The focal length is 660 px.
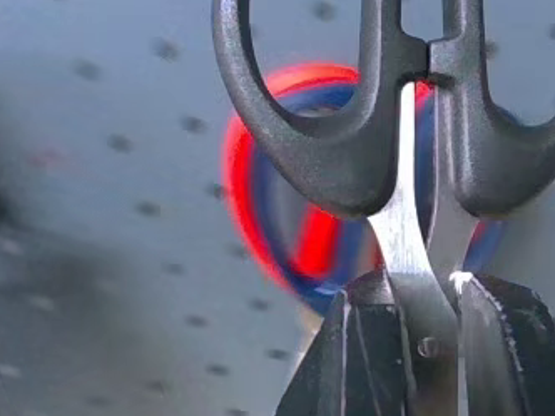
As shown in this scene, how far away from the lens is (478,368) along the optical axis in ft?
0.285

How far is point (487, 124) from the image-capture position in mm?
97

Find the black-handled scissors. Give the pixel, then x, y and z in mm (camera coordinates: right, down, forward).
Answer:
[408, 55], at (20, -23, 100)

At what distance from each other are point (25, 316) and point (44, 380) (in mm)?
30

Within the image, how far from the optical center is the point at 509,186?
3.76 inches

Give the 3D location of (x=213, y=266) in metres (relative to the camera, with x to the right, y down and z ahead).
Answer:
(-0.022, 0.021, 0.242)

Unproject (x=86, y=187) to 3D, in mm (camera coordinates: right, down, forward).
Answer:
(-62, -6, 230)

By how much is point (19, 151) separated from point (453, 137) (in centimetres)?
16.7

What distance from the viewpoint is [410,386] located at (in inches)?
2.81

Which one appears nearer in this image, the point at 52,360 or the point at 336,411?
the point at 336,411

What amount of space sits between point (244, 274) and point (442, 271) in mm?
149

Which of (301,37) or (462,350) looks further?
(301,37)

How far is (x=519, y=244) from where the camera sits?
0.236m

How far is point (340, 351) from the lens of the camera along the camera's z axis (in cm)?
7.6

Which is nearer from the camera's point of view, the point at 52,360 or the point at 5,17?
the point at 5,17

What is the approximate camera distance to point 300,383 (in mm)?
78

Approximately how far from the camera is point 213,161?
224 millimetres

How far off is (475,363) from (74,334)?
0.197 m
